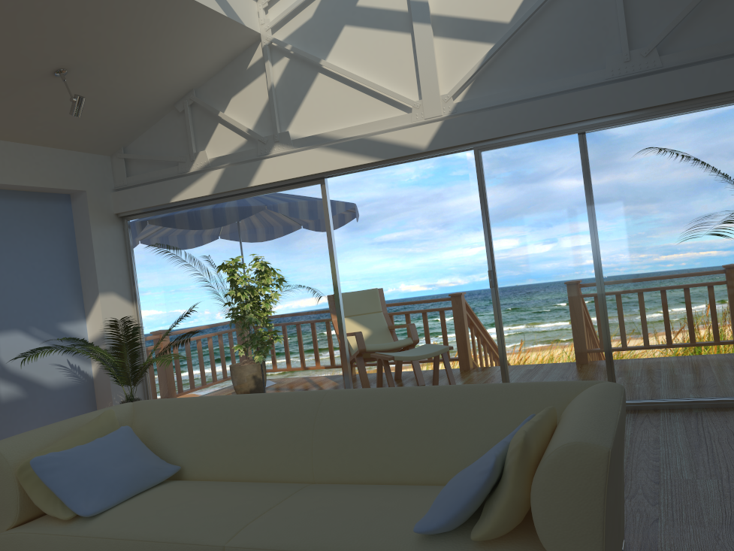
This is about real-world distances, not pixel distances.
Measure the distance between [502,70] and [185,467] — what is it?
3.49 m

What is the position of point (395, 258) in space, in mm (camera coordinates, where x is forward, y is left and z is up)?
(11791, -505, 292)

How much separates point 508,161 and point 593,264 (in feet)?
3.09

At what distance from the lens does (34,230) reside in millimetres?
5692

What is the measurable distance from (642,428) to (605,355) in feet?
2.15

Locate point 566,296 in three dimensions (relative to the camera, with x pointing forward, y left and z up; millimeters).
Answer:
(4715, -1406, -149)

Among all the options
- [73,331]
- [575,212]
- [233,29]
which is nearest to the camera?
[575,212]

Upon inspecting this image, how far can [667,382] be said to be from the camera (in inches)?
176

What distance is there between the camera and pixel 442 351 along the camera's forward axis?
19.1 ft

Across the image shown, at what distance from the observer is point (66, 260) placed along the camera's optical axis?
5960 millimetres

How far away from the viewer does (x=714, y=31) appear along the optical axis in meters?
4.29

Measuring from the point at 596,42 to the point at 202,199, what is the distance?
11.3ft

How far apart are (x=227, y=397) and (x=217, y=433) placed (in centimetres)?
21

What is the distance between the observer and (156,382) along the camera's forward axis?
6.33m

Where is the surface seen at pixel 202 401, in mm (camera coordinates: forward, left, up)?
(3150, 780, -595)

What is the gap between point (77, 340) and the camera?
539 cm

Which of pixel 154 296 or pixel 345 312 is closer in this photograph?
pixel 154 296

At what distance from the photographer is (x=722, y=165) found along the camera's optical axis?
14.0 feet

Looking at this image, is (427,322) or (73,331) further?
(427,322)

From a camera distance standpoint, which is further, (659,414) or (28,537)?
(659,414)

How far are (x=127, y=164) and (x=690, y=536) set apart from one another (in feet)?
18.1

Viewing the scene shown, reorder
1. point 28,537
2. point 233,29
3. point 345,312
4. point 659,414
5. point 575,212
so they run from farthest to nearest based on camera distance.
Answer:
point 345,312 → point 233,29 → point 575,212 → point 659,414 → point 28,537

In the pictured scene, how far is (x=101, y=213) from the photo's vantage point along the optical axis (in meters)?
6.13
